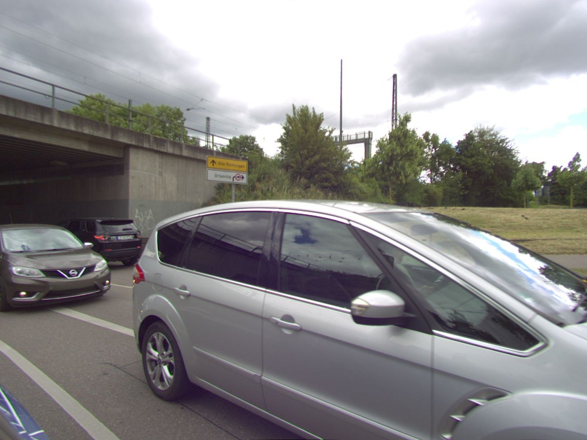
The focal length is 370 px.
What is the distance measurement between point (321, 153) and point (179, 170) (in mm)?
9723

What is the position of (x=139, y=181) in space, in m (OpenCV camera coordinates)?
(-7.92, -1.92, 18.91)

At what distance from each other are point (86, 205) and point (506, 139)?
59.7m

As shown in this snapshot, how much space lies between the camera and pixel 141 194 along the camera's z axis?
19.1m

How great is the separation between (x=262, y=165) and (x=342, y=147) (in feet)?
23.3

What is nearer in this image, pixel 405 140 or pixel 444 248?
pixel 444 248

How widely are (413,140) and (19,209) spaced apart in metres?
24.5

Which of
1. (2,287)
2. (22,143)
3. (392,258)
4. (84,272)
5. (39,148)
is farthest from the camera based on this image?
(39,148)

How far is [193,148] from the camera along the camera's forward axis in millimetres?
21612

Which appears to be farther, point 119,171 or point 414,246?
point 119,171

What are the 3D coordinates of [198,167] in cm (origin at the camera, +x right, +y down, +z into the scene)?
(-576, -309, 2225)

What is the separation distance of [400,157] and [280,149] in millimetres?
9957

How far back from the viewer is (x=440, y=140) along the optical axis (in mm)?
52554

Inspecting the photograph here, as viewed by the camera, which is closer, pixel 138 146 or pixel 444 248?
pixel 444 248

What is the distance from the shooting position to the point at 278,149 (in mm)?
25651

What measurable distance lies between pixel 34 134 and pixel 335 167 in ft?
58.8

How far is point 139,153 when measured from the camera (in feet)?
62.1

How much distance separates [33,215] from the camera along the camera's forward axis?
2290 cm

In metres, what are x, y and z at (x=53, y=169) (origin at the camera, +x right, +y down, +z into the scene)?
(-14.28, -2.91, 21.95)

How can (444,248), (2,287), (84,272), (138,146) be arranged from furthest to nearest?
(138,146), (84,272), (2,287), (444,248)

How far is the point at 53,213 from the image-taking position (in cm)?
2183

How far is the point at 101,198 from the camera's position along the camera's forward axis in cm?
1948

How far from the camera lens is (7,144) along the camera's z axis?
1557cm
